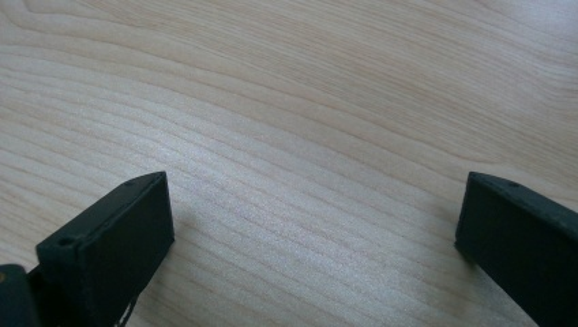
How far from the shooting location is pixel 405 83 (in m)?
0.125

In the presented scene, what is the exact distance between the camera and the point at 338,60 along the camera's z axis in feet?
0.430

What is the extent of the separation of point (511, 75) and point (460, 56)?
23 mm

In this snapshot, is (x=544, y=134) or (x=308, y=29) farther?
(x=308, y=29)

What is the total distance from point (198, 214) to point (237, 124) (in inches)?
1.49

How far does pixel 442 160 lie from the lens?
0.358ft

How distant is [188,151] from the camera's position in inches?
4.38

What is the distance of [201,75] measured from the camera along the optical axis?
12.8cm

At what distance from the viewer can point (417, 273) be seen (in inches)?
3.62

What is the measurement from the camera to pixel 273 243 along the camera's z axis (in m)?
0.096

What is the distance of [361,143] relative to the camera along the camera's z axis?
11.2 centimetres

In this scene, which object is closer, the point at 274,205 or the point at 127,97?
the point at 274,205

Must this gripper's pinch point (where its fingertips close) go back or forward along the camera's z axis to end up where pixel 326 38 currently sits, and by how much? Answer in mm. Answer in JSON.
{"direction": "forward", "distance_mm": 25}

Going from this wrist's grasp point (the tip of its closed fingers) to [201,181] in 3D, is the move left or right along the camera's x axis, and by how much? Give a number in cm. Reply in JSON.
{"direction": "left", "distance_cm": 4.0}

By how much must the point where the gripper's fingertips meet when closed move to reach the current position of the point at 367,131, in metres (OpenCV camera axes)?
(0.022, -0.019, 0.002)

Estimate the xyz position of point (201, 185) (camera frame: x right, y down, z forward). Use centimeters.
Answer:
(-3.1, 0.8, 10.5)

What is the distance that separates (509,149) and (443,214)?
0.040m

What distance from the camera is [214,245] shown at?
96mm

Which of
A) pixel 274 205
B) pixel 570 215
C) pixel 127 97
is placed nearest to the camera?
pixel 570 215

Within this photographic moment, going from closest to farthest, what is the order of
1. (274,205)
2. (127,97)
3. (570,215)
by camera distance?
(570,215), (274,205), (127,97)

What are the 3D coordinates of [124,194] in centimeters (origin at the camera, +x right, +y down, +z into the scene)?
(-3.9, 0.7, 7.0)

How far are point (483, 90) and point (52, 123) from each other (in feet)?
0.579

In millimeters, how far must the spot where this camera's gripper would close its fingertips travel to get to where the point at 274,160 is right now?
16

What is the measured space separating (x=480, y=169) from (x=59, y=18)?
0.199 meters

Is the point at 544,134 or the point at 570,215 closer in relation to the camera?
the point at 570,215

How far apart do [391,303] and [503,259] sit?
1.31 inches

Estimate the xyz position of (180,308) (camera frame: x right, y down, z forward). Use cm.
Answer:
(-3.2, 4.4, 8.9)
